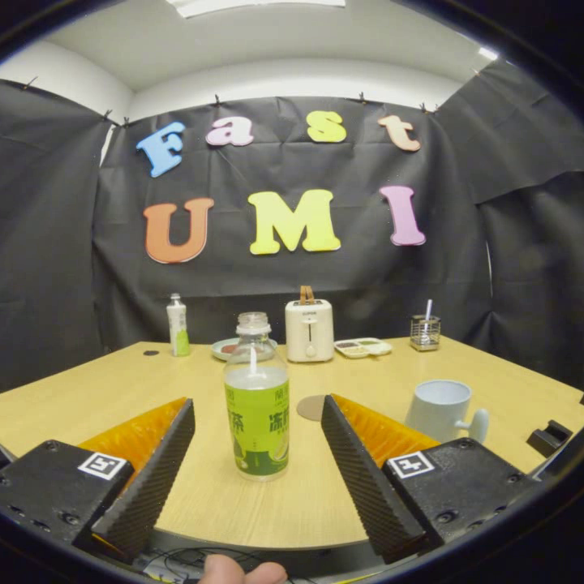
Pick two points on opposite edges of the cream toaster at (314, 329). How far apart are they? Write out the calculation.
Physical span ≈ 12.1 cm
Opposite edges: (286, 331), (333, 329)
Span in pixels = √((333 − 286)² + (331 − 329)²) = 47 px
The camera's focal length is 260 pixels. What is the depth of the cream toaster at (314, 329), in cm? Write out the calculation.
Distance = focal length × physical span / span in pixels = 260 × 12.1 / 47 = 66.9 cm
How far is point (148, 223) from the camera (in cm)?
101.2
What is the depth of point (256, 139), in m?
0.983
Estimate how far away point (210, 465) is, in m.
0.246
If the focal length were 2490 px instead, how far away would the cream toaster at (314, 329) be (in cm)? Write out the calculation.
Distance = focal length × physical span / span in pixels = 2490 × 12.1 / 47 = 641.0 cm
